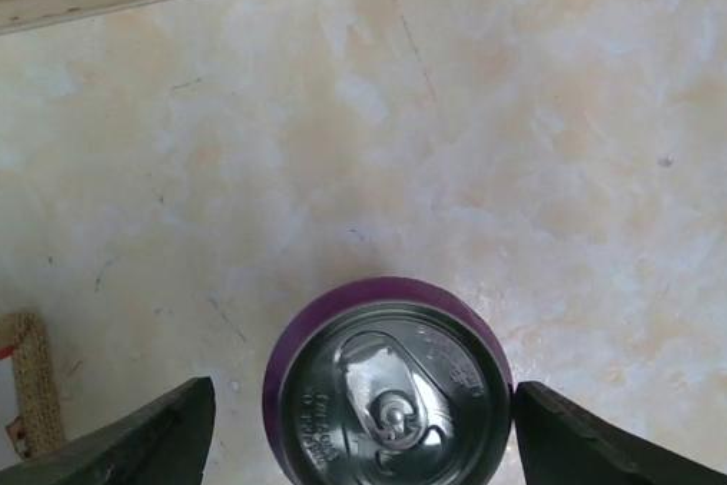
**Question:** Relative to the gripper, how far over to the left or right is the purple can? (in millimeters)
**Answer:** Best guess: 6 mm right.

**Question:** how far away is the purple can from the camera in this shot
(in millimeters)
**Answer:** Roughly 128 mm.

